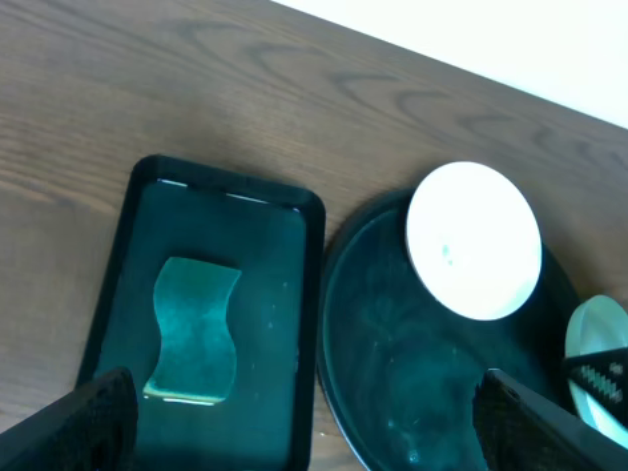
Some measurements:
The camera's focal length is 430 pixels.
* **required lateral move for the round tray near column 407, row 354:** right
* **end effector lateral offset to the green sponge near column 192, row 378:** 9.3 centimeters to the left
* **tool tip to the green sponge near column 192, row 378 along axis:** 19.4 centimeters
